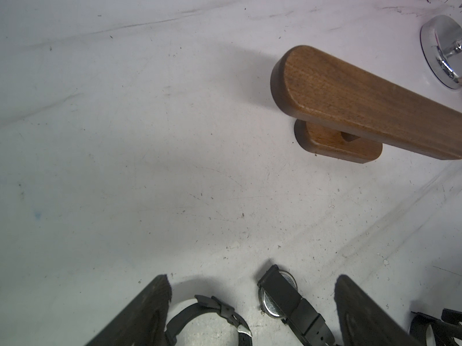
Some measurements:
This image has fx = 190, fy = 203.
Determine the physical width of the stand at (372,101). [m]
0.096 m
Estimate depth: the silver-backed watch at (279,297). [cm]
17.5 cm
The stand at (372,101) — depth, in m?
0.163 m
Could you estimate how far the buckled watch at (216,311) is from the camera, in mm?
152 mm
